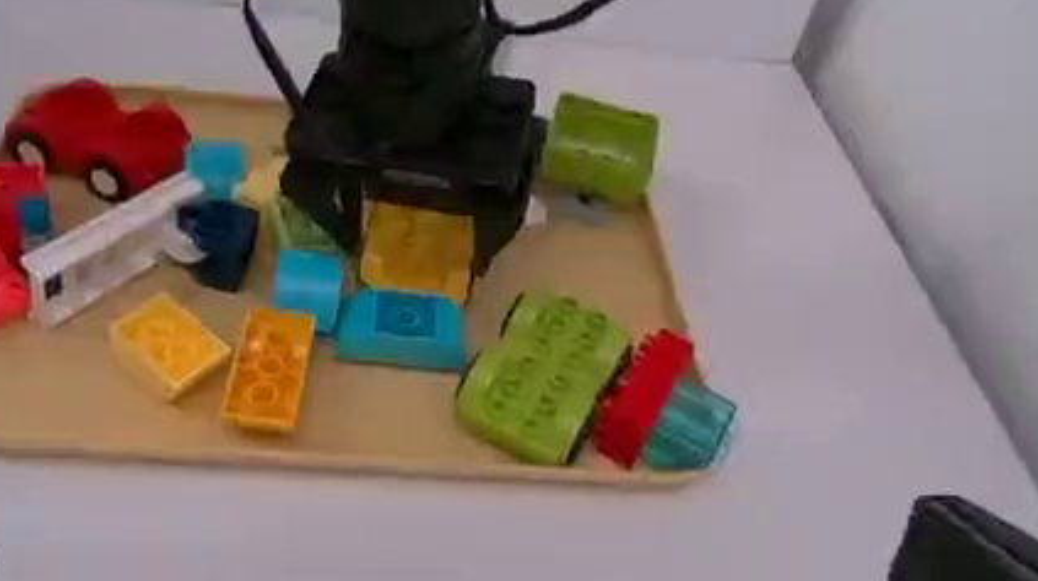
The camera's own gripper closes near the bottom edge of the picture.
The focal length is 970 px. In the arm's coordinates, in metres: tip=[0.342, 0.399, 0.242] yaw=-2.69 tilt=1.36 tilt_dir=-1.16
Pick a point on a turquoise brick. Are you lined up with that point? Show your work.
Turquoise brick: at (398, 327)
Going straight down, the gripper lands: below the image
Error right in the image: about 0.017 m
Error up in the image: about 0.275 m
Image right, in the arm's axes = (cos(yaw), sin(yaw)) = (cos(-2.69), sin(-2.69)) = (-0.900, -0.436)
Image up, in the arm's axes = (-sin(yaw), cos(yaw)) = (0.436, -0.900)
Move = error right * image right + error up * image up = 0.017 * (-0.900, -0.436) + 0.275 * (0.436, -0.900) = (0.105, -0.255) m
Goal = tip + move = (0.342, 0.399) + (0.105, -0.255) = (0.447, 0.144) m
Length of the move = sqrt(0.105^2 + (-0.255)^2) = 0.276 m
Lined up (within 0.02 m)? 0.276 >= 0.02, so no
